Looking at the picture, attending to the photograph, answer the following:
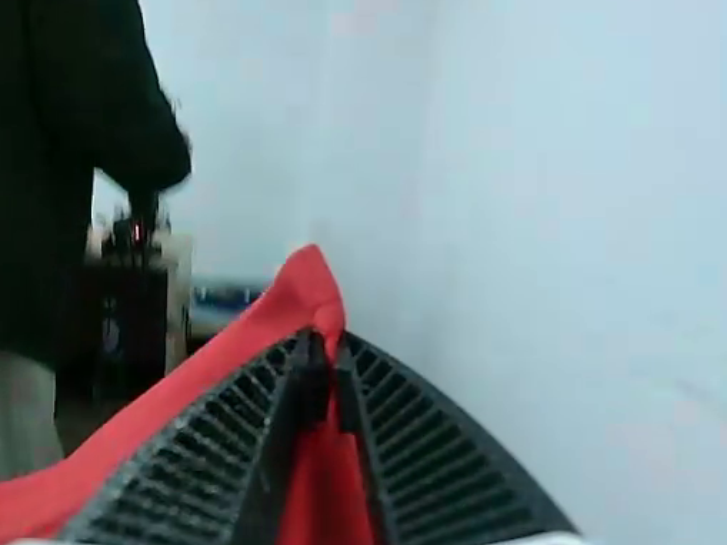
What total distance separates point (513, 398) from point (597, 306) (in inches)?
6.99

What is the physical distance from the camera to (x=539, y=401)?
0.709 m

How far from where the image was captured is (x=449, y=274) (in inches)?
35.39

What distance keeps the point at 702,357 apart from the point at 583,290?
15.0cm

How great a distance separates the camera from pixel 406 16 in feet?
3.336

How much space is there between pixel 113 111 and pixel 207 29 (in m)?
0.609

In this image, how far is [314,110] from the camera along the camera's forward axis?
1316 millimetres

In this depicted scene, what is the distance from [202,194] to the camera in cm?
131.7

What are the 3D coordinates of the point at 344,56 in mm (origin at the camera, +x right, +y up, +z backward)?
(-35, 404, -1215)

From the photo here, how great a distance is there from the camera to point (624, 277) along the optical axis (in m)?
0.595

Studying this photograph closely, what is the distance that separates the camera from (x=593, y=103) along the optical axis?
0.642 meters

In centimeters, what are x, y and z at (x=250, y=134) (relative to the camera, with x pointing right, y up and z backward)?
(-22.9, 27.9, -130.7)

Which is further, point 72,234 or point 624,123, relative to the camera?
point 72,234

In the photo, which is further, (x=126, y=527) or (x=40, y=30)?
(x=40, y=30)

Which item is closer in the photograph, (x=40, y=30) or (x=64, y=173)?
(x=40, y=30)

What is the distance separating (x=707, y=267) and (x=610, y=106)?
7.49 inches

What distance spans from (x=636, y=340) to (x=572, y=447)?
14.2 cm

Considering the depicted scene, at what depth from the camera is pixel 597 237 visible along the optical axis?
2.067 ft

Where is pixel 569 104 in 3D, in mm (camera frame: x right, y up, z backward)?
(211, 172, -675)

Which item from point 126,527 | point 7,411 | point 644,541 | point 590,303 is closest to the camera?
point 126,527

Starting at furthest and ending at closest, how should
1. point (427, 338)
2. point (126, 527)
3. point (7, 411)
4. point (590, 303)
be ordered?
1. point (427, 338)
2. point (7, 411)
3. point (590, 303)
4. point (126, 527)

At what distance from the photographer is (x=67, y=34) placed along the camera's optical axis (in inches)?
25.93

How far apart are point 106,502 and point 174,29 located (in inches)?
51.25
